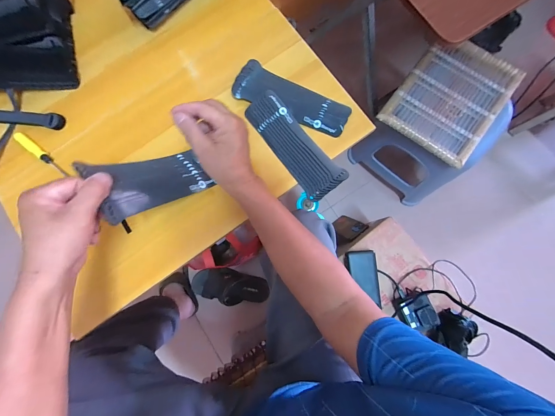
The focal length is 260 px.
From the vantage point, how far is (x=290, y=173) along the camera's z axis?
44.1cm

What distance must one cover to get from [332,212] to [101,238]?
2.289ft

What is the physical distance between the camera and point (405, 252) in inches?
26.61

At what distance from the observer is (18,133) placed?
1.501 ft

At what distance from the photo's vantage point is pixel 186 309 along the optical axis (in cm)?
82.3

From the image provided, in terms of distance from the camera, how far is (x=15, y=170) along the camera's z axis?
0.46 m

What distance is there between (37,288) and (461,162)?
0.77 m

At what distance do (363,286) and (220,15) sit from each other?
0.65 m

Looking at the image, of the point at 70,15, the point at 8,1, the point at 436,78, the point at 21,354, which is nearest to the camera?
the point at 21,354

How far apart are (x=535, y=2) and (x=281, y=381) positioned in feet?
6.26

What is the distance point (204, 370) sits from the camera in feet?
2.81

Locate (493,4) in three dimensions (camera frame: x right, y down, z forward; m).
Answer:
(0.358, -0.338, 0.432)

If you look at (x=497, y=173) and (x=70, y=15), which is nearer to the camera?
(x=70, y=15)

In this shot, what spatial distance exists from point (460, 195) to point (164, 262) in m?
1.42

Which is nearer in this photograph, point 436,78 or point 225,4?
point 225,4

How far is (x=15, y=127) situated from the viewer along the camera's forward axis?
1.519ft

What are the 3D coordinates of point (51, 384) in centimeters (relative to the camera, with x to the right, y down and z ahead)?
(-22.1, 17.3, 25.4)

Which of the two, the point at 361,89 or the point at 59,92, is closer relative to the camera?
the point at 59,92

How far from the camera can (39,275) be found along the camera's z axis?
0.26 m

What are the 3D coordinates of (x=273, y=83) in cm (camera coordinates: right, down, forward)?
(-0.6, -21.4, 44.7)

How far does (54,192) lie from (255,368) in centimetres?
49.3

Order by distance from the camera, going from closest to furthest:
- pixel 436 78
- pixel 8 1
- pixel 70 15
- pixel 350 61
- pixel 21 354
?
1. pixel 21 354
2. pixel 8 1
3. pixel 70 15
4. pixel 436 78
5. pixel 350 61

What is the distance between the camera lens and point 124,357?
0.46m
